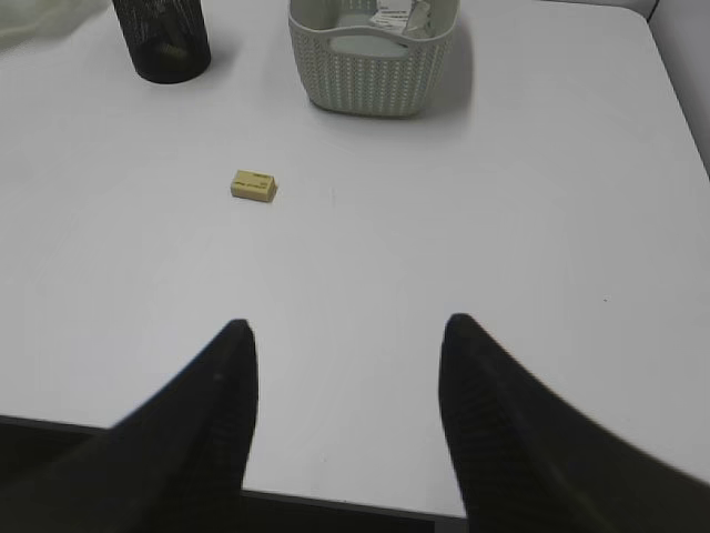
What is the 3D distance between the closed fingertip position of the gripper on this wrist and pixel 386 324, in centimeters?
25.7

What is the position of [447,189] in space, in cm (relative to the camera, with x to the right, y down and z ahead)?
(7.6, -4.8, 45.7)

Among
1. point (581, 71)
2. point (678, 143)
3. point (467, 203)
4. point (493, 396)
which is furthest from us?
point (581, 71)

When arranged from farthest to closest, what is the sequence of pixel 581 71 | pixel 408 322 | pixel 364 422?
pixel 581 71, pixel 408 322, pixel 364 422

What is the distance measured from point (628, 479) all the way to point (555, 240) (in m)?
0.38

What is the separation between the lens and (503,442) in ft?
0.27

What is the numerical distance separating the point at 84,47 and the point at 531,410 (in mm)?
629

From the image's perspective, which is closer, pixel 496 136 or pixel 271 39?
pixel 496 136

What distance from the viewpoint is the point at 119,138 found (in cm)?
49.0

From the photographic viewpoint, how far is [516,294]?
39.2cm

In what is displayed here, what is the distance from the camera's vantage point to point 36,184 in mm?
454

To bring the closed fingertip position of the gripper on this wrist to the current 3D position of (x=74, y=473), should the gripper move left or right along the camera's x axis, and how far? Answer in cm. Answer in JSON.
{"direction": "left", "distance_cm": 3.3}

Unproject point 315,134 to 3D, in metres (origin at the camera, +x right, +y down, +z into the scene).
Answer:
(-0.038, -0.102, 0.497)

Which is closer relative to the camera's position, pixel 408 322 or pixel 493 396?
pixel 493 396

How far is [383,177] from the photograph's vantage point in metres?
0.46

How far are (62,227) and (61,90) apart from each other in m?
0.18

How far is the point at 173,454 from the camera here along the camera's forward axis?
71 millimetres

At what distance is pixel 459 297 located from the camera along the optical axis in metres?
0.39

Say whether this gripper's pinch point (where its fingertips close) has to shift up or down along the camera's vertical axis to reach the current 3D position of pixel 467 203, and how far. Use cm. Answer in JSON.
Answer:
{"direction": "up", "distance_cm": 6.0}

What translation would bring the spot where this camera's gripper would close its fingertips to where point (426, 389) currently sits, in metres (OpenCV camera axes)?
(0.045, 0.066, 0.227)

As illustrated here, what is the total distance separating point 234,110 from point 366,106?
126mm

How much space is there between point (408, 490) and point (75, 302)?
258 millimetres

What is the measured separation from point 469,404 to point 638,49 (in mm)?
606

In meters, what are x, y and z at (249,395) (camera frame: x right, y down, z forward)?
(-0.022, 0.030, 0.110)

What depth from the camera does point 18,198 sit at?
0.44 meters

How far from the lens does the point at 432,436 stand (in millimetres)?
329
